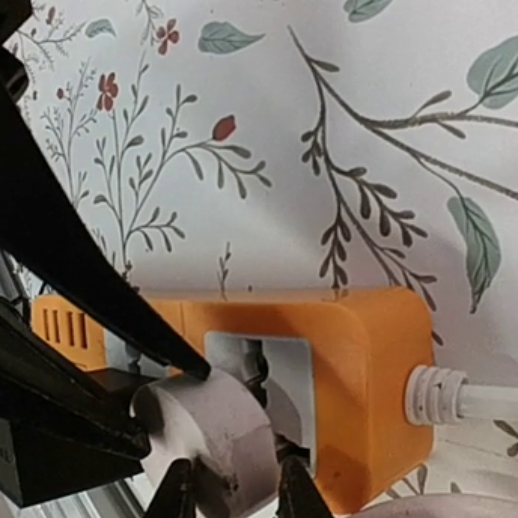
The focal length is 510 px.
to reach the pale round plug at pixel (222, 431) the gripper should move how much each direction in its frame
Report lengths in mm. 4 millimetres left / 11 millimetres up / 4 millimetres forward
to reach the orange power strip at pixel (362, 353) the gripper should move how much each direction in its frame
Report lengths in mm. 23 millimetres right / 22 millimetres up / 13 millimetres forward
